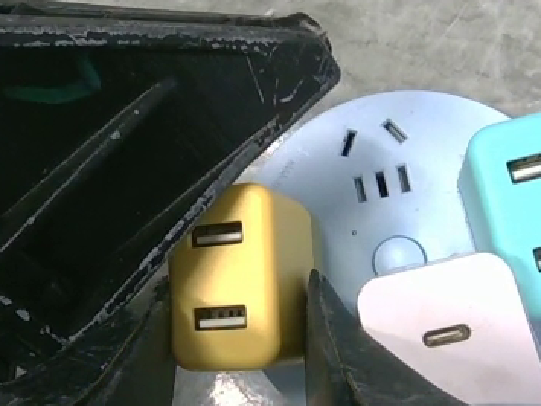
I'm curious how wide the yellow plug at pixel (243, 264) is.
Options: 1.6 cm | 0.7 cm | 6.9 cm | 3.3 cm
Answer:
3.3 cm
Checking: how far is the white plug at pixel (450, 315) from my camera right now?
Options: 1.4 cm | 5.1 cm | 9.5 cm | 2.7 cm
Answer:
9.5 cm
